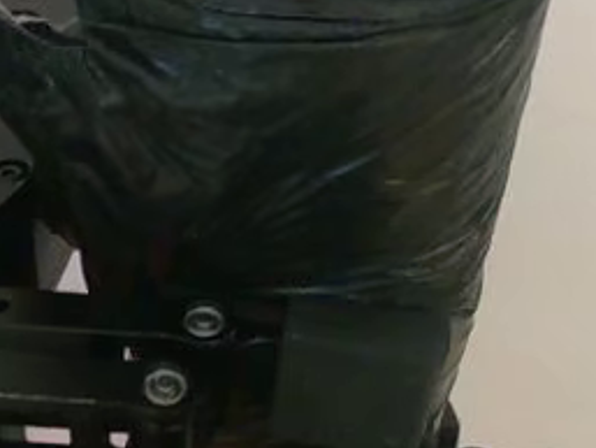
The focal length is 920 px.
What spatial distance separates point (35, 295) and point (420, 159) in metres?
0.050

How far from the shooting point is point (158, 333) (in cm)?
10.9

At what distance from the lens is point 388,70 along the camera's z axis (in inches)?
3.76

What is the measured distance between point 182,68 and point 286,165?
0.016 meters

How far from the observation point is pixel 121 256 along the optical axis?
11.5cm

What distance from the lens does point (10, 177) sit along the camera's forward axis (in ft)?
0.412

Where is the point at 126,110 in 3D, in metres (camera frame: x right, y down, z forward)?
(-0.019, -0.013, 0.101)

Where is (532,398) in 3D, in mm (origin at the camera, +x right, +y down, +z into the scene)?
(61, 46, 253)

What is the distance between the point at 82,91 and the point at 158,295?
0.028 meters

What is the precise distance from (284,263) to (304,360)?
12mm

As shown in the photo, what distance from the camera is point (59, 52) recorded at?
0.104 m

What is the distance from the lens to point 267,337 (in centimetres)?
11.3

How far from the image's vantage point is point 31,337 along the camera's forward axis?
10.7 centimetres

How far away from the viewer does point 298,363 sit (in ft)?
0.363

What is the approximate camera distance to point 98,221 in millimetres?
114

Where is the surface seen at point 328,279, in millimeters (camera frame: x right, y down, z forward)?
(3, 7, 112)
